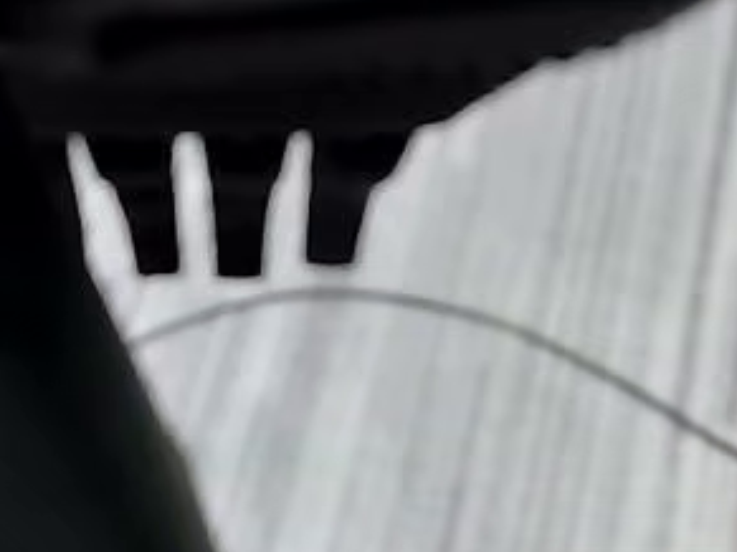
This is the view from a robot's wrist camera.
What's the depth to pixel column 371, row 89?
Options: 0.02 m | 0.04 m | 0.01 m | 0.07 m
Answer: 0.07 m
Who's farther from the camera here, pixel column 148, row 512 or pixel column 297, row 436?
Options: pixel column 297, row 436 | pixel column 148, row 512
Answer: pixel column 297, row 436
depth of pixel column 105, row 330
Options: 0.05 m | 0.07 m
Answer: 0.07 m
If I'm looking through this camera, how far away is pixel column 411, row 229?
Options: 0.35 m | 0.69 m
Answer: 0.69 m
